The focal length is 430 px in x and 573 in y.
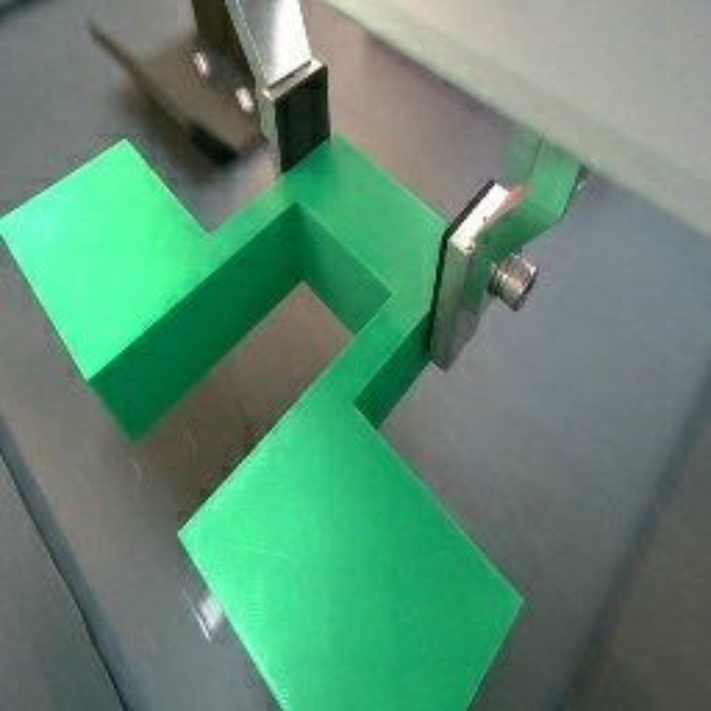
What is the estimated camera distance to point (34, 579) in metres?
0.168

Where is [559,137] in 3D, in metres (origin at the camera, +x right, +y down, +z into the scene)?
(0.032, -0.025, 0.065)

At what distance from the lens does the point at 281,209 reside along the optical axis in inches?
5.93

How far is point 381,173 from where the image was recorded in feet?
0.525

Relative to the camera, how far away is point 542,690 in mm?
161

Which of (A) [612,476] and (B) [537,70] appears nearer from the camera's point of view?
(B) [537,70]

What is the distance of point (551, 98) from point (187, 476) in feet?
0.600

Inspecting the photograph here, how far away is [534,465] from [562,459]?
0.014 m

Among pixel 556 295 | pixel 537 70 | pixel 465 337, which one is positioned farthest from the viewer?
pixel 556 295

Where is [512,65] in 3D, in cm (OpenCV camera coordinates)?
(2.5, -3.3, 6.5)

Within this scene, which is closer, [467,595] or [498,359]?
[467,595]

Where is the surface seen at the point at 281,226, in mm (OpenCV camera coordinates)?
(-23, -34, 152)

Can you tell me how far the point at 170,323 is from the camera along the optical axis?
0.135m

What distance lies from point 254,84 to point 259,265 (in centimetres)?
20.9

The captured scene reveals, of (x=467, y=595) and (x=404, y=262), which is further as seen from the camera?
(x=404, y=262)

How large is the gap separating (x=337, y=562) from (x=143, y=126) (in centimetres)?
29.5

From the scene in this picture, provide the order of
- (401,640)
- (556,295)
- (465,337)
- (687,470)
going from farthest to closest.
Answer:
(556,295) → (687,470) → (465,337) → (401,640)

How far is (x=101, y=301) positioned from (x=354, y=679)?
110 mm

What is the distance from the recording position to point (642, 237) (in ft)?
0.848

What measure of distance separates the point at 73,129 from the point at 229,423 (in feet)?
0.732

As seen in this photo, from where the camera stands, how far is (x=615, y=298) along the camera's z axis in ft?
0.784

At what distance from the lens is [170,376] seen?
0.145 meters

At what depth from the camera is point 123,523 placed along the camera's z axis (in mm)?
188
